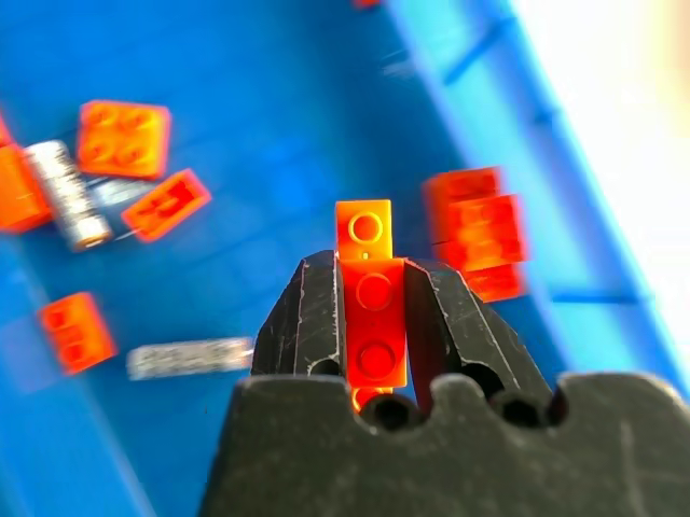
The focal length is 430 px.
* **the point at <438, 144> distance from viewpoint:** 206 millimeters
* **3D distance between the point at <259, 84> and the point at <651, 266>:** 219 millimeters
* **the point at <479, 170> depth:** 188 millimeters
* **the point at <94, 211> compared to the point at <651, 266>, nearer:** The point at <94, 211>
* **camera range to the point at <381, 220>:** 116 millimeters
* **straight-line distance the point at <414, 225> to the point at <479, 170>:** 38 millimeters
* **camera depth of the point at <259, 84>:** 199 millimeters
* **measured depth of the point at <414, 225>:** 200 millimeters
